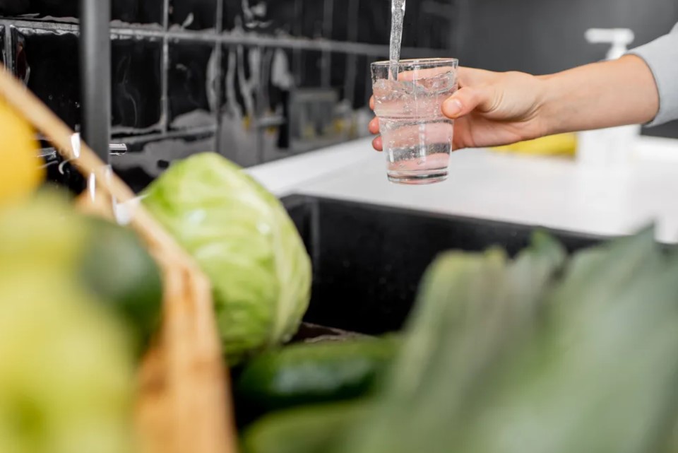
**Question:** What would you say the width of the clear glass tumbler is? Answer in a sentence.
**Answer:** The clear glass tumbler is approximately 7 cm in width.

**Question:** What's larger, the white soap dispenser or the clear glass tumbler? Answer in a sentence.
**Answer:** Between the clear glass tumbler and the white soap dispenser, the bigger item is the white soap dispenser.

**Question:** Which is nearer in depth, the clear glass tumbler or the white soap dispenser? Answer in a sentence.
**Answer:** When the clear glass tumbler and the white soap dispenser are compared by distance to the camera, the closer is the clear glass tumbler.

